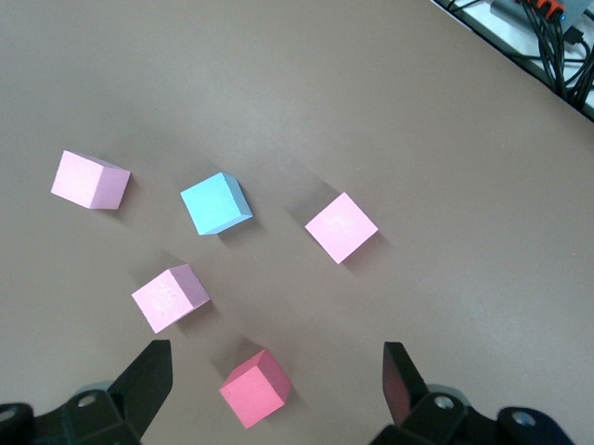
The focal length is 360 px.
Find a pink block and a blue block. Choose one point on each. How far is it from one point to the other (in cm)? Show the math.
Pink block: pixel (256, 388), depth ≈ 44.2 cm
Blue block: pixel (215, 201), depth ≈ 44.3 cm
Difference across the image ≈ 23.7 cm
Depth difference = 44.3 - 44.2 = 0.1 cm
Straight-line distance = sqrt(difference across the image^2 + depth difference^2) = sqrt(23.7^2 + 0.1^2) = 23.7 cm
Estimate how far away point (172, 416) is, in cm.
52.1
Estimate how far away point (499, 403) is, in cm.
46.3
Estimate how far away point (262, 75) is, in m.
0.495
